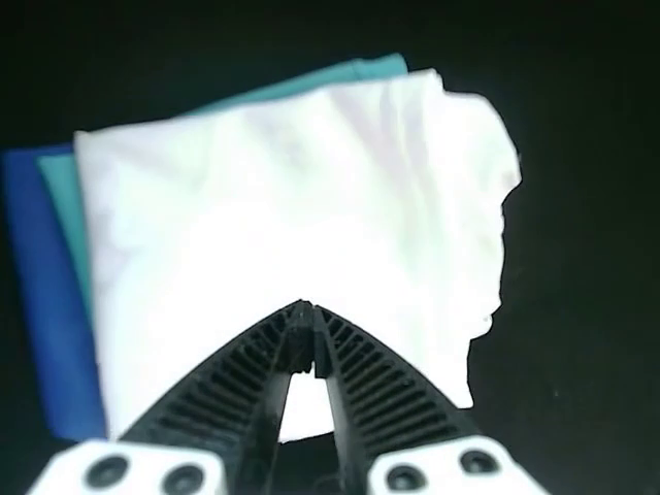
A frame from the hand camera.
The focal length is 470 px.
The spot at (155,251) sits 21.6 cm from the camera.
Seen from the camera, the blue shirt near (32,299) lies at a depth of 21.6 cm.
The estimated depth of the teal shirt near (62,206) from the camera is 22.0 cm.
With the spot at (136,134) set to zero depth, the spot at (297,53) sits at 3.9 cm.
